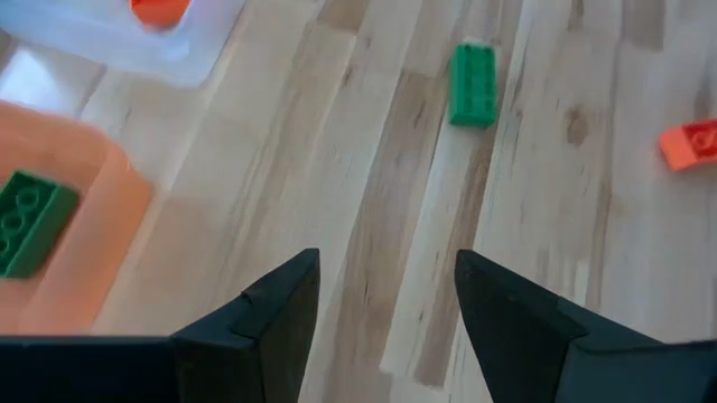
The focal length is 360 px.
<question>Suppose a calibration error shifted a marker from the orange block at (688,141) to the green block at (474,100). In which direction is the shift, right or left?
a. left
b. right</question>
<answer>a</answer>
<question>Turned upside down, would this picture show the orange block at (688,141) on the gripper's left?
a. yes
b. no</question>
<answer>a</answer>
